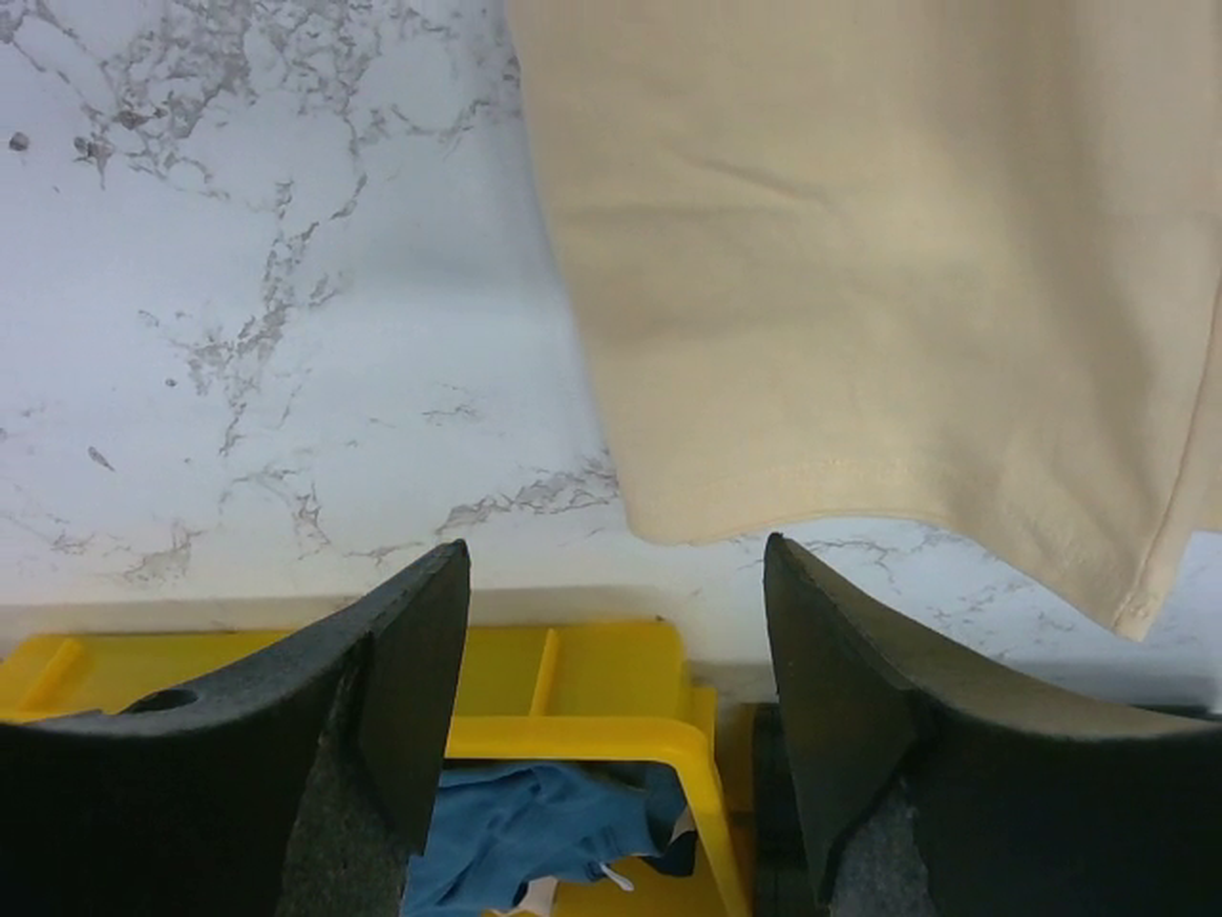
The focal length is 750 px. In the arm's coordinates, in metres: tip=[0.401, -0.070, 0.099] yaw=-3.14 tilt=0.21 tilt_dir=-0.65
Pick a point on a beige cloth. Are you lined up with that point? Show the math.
Beige cloth: pixel (888, 247)
Where the gripper would land: (664, 327)
Offset right in the picture ≈ 0.055 m
Offset up in the picture ≈ 0.027 m
Picture right, in the arm's axes = (cos(yaw), sin(yaw)) = (cos(-3.14), sin(-3.14)) = (-1.000, -0.002)
Picture up, in the arm's axes = (-sin(yaw), cos(yaw)) = (0.002, -1.000)
Move = offset right × picture right + offset up × picture up = 0.055 × (-1.000, -0.002) + 0.027 × (0.002, -1.000) = (-0.055, -0.027) m
Goal = tip + move = (0.401, -0.070) + (-0.055, -0.027) = (0.346, -0.097) m
Distance to move = √((-0.055)² + (-0.027)²) = 0.061 m
Lined up (within 0.02 m)? 0.061 ≥ 0.02, so no
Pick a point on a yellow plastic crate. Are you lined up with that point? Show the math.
Yellow plastic crate: pixel (587, 692)
Where the gripper would land: (664, 327)
Offset right in the picture ≈ -0.021 m
Offset up in the picture ≈ -0.142 m
Picture right, in the arm's axes = (cos(yaw), sin(yaw)) = (cos(-3.14), sin(-3.14)) = (-1.000, -0.002)
Picture up, in the arm's axes = (-sin(yaw), cos(yaw)) = (0.002, -1.000)
Move = offset right × picture right + offset up × picture up = -0.021 × (-1.000, -0.002) + (-0.142) × (0.002, -1.000) = (0.021, 0.142) m
Goal = tip + move = (0.401, -0.070) + (0.021, 0.142) = (0.422, 0.072) m
Distance to move = √(0.021² + 0.142²) = 0.144 m
Lined up (within 0.02 m)? 0.144 ≥ 0.02, so no
